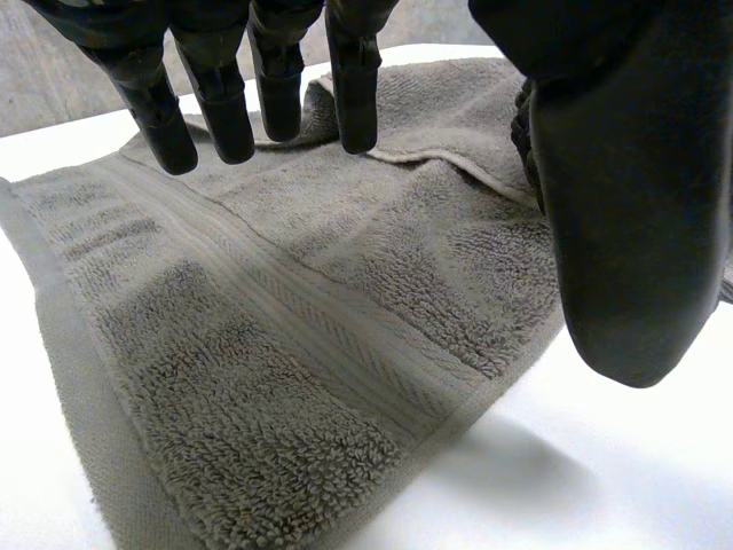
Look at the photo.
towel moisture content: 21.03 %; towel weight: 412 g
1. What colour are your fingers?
Black
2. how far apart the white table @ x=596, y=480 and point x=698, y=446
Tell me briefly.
roughly 3 cm
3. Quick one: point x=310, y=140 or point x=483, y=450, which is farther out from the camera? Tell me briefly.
Probably point x=310, y=140.
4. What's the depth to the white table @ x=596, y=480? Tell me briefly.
It's 12 cm away.
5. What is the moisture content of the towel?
21.03 %
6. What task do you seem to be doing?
Handling or folding a towel
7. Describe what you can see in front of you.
A grey-brown terry cloth with a woven decorative band lies on a white surface, partly folded over at the back. Your black fingers reach in from the top, with a thicker black digit on the right. A plain grey wall or similar surface is in the background.
